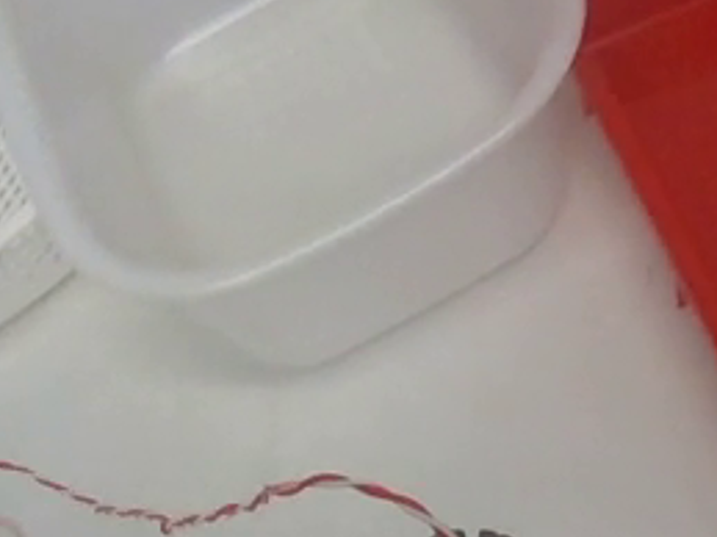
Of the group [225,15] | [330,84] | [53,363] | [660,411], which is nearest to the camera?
[660,411]

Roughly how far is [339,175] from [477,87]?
0.343ft

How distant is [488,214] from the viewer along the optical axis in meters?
0.567

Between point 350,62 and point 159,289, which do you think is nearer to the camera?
point 159,289

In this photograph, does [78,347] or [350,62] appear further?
[350,62]

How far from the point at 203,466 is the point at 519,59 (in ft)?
0.980

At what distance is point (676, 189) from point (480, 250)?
0.420 ft

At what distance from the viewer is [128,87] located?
779 mm

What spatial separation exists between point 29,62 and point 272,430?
248 millimetres

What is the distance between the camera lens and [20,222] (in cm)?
64.7

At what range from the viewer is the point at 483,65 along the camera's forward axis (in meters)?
0.707

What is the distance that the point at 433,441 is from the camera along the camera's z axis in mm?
595

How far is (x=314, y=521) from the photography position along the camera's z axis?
0.591m

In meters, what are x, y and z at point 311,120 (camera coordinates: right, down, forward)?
(-0.029, -0.095, 0.739)

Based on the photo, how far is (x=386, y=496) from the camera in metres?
0.585

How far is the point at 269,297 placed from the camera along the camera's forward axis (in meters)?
0.540

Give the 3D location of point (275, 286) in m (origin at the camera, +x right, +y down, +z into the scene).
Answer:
(-0.039, 0.010, 0.532)

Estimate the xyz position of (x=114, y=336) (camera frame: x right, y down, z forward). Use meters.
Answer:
(-0.152, 0.044, 0.699)

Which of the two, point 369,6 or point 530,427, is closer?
point 530,427

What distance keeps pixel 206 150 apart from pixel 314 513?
10.84 inches

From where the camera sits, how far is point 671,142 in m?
0.645

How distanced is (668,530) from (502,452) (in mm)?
100

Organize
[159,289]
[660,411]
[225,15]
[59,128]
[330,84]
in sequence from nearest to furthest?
[159,289] → [660,411] → [59,128] → [330,84] → [225,15]
